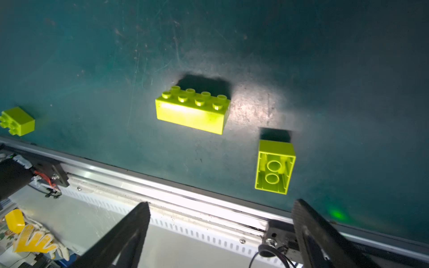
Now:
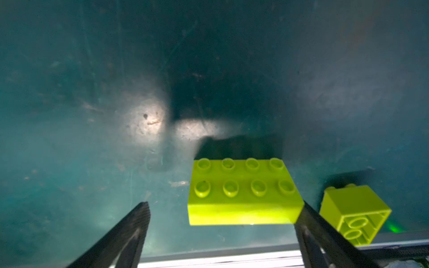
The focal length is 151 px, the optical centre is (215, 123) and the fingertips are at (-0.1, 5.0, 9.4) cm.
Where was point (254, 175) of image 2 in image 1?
[202, 98]
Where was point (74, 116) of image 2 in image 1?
[109, 37]
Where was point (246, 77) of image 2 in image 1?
[204, 28]
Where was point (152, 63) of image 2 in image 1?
[152, 10]
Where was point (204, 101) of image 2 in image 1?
[179, 42]
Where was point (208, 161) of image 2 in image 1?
[178, 87]
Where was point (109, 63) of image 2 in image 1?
[131, 6]
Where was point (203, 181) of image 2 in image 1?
[168, 92]
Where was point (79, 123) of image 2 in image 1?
[111, 42]
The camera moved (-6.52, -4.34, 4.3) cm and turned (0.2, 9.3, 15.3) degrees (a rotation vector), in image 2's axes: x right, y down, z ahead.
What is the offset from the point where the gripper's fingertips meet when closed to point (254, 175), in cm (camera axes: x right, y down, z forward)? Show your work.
Match in image 1: (202, 98)
Lens distortion: small
Corrected for the turn = (202, 98) rotated by (-0.2, -9.3, -15.3) degrees = (171, 106)
Disparity in x = 171 - 254 = -83 px
Pixels from centre = 171 - 215 = -44 px
Depth = (focal length * move right - pixels from centre * move ahead) / disparity = (151 * (-6.52) - (-44) * 4.3) / (-83) = (-984.52 - (-189.2)) / (-83) = -795.32 / (-83) = 9.6 cm
Right of the camera ~ 2.5 cm
Down from the camera ~ 3.1 cm
From the fingertips = (right, down, depth) - fingertips = (2.5, 3.1, 9.6) - (-0.1, 5.0, 9.4) = (2.6, -1.9, 0.2) cm
Between the fingers? maybe
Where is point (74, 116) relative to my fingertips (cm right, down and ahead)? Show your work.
Match in image 1: (109, 37)
Lens distortion: small, but non-square pixels can throw off triangulation
Estimated depth ~ 8.9 cm
Right of the camera = (x - centre x) * depth / focal length = (74 - 215) * 8.9 / 151 = -8.3 cm
Down from the camera = (y - centre y) * depth / focal length = (116 - 123) * 8.9 / 151 = -0.4 cm
From the fingertips = (right, down, depth) - fingertips = (-8.3, -0.4, 8.9) - (-0.1, 5.0, 9.4) = (-8.2, -5.4, -0.5) cm
Between the fingers? no
